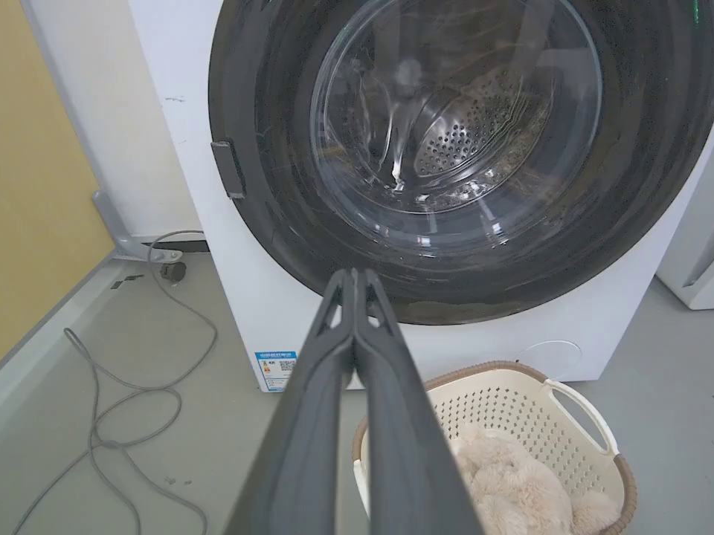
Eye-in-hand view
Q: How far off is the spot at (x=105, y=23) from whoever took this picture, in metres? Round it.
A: The spot at (x=105, y=23) sits about 0.78 metres away.
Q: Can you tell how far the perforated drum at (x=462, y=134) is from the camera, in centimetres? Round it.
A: Estimated at 43 centimetres.
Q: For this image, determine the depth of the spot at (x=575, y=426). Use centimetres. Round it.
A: Estimated at 47 centimetres.
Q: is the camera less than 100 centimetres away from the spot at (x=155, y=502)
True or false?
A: True.
